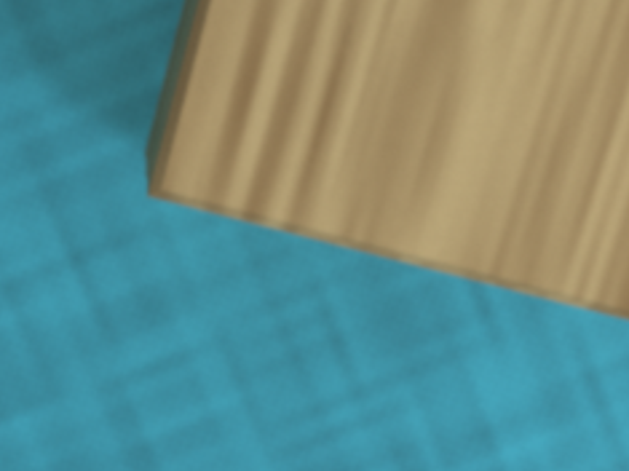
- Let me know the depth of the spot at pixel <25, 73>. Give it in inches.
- ~6.5 inches
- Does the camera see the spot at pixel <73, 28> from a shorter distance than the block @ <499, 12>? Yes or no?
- no
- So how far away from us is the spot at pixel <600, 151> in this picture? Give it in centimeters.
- ~12.1 centimeters
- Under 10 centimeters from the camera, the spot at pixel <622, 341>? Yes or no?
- no
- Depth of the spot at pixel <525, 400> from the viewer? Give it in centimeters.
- ~18.4 centimeters
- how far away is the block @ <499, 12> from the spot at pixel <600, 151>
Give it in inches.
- ~0.7 inches
